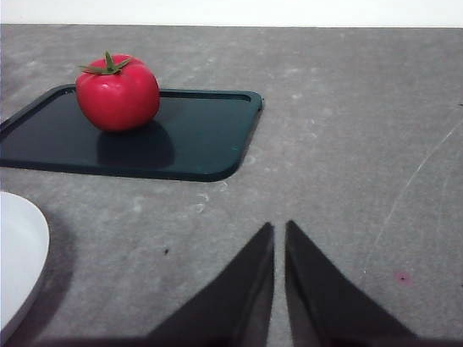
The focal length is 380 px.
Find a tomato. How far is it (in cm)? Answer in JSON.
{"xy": [118, 92], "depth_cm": 35.6}
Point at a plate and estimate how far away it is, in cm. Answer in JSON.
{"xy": [18, 254], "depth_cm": 26.1}
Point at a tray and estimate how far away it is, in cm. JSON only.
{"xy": [204, 139], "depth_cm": 38.0}
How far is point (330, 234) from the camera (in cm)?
27.6
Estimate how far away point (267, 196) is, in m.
0.312
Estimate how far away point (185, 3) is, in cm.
69.8
